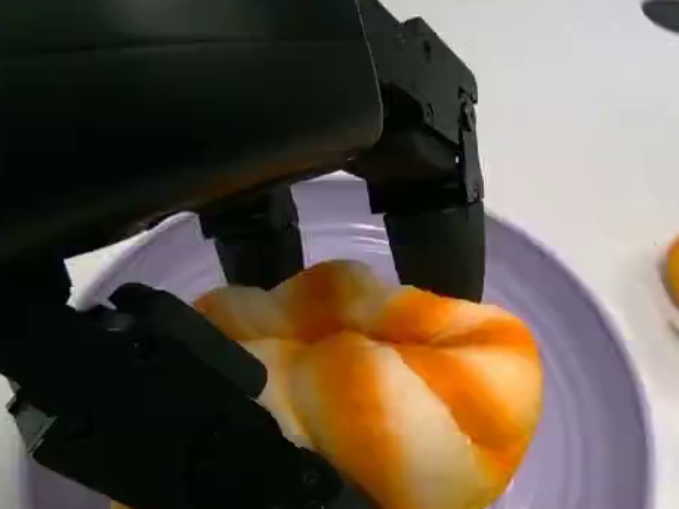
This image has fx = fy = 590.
the surface at (639, 252) z-depth = 0.257 meters
camera range to the surface at (574, 166) = 0.292 meters
camera-to-surface at (595, 508) distance = 0.170 meters
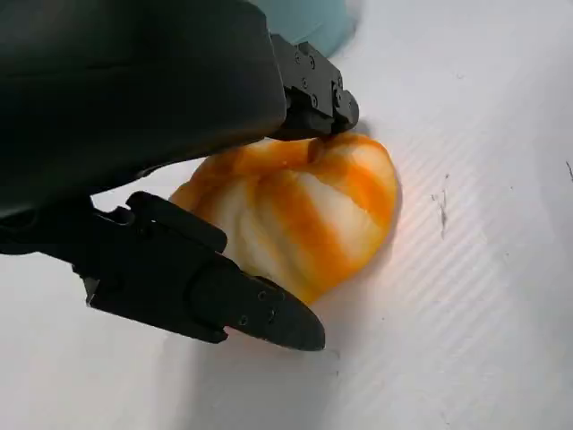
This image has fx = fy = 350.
the surface at (35, 372) z-depth = 0.208 meters
camera range to the surface at (443, 336) = 0.116 meters
camera-to-surface at (304, 256) distance = 0.129 meters
